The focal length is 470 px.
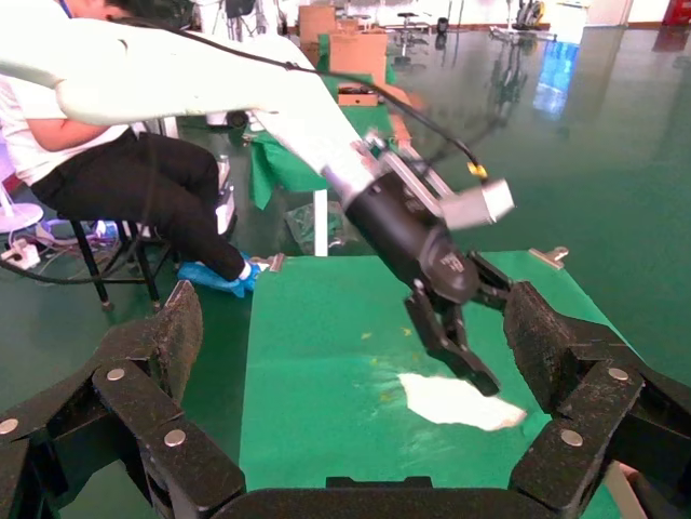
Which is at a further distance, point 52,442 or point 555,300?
point 555,300

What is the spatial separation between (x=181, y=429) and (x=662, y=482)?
95mm

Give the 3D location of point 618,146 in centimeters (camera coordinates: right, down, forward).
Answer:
(142.2, -59.0, 253.5)

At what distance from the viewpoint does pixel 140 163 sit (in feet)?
3.564

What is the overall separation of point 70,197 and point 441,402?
907mm

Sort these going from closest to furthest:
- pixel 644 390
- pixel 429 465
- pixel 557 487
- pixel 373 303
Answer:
pixel 557 487, pixel 644 390, pixel 429 465, pixel 373 303

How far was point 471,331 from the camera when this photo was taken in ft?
2.559

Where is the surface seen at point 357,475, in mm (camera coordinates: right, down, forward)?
(14, 258, 560)

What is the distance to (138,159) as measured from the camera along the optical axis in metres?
1.085

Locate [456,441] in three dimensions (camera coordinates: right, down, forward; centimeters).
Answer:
(14.0, 23.2, 60.4)

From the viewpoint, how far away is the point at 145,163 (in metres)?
1.095

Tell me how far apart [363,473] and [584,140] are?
2506 millimetres

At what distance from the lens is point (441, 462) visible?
57.8cm

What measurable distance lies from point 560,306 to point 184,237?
85.1 centimetres

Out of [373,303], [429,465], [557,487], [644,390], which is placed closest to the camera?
[557,487]

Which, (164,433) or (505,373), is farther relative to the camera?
(505,373)

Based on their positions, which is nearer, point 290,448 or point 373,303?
point 290,448

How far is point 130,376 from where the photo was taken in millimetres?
95

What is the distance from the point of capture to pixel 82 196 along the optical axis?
3.384 feet

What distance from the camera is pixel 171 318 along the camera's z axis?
0.398 ft

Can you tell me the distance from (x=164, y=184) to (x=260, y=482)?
31.31 inches

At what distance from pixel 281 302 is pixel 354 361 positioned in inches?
7.61

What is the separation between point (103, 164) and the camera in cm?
103.1
